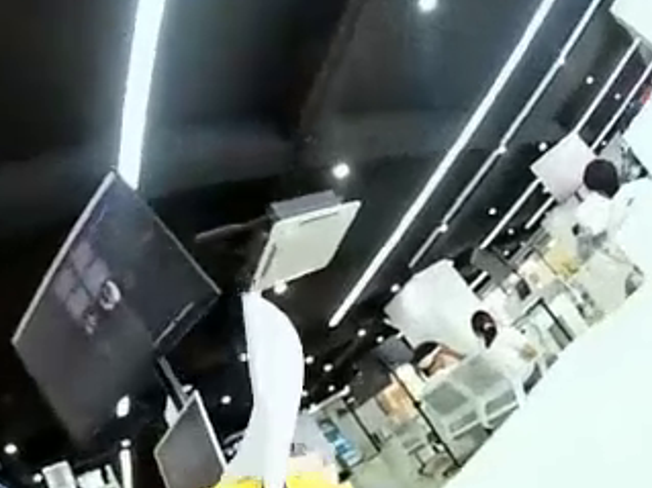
Tell me the distance from the viewpoint to the ceiling projector at x=291, y=235.
(1) 23.4 feet
(2) 11.5 feet
2
How far back from the lens is the dark monitor at x=103, y=307?
(1) 1.7 feet
(2) 4.1 feet
(3) 2.7 feet
(4) 1.1 feet
3
What distance is the surface at x=3, y=307 from the camera at?
(1) 12.7 feet
(2) 20.2 feet
(3) 8.0 feet
3
